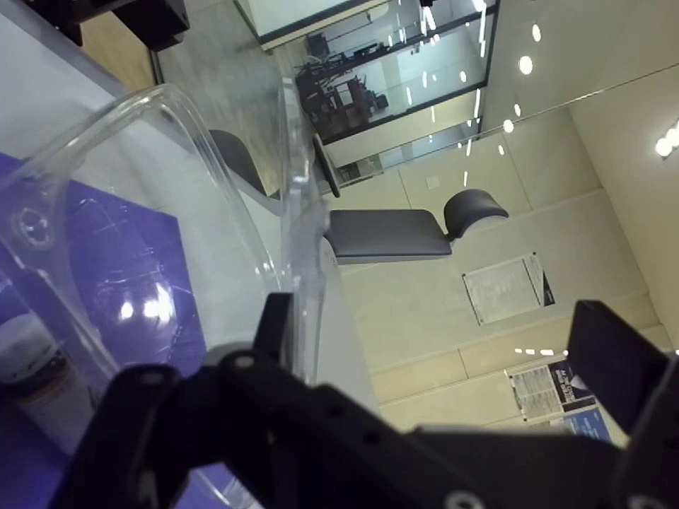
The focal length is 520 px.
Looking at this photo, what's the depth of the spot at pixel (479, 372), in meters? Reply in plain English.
I'd say 4.94 metres.

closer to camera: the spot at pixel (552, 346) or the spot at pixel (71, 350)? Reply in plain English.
The spot at pixel (71, 350) is closest.

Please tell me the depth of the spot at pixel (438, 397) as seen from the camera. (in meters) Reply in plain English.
Looks like 4.97 metres.

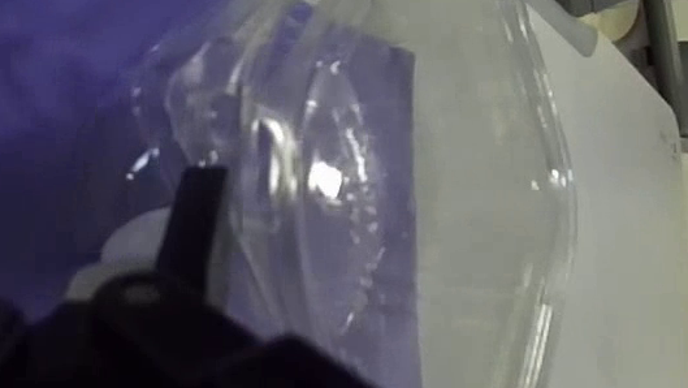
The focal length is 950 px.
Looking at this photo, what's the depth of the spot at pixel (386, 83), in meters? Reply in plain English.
I'd say 0.36 metres.

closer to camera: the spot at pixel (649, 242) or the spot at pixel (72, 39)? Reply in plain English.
The spot at pixel (72, 39) is closest.

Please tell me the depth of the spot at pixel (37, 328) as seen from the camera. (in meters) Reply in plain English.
Looks like 0.12 metres.

